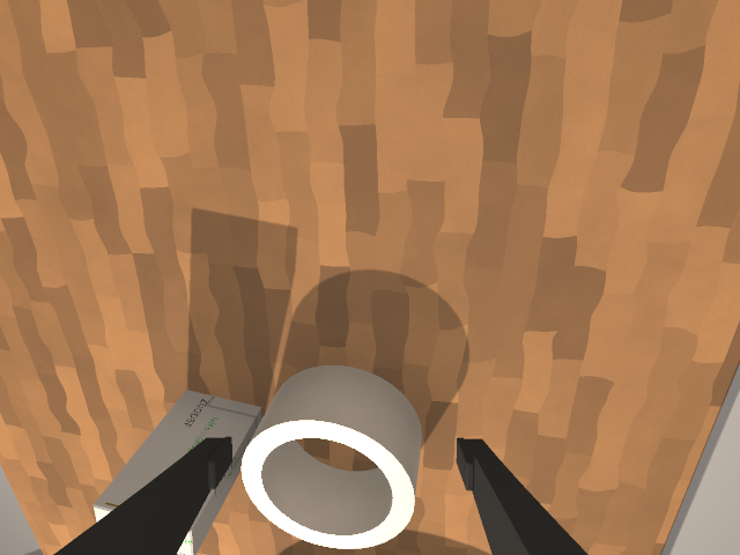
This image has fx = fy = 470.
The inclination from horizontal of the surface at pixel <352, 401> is 90°.
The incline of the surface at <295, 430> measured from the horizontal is 0°.
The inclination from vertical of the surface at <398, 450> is 1°.
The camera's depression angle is 62°.
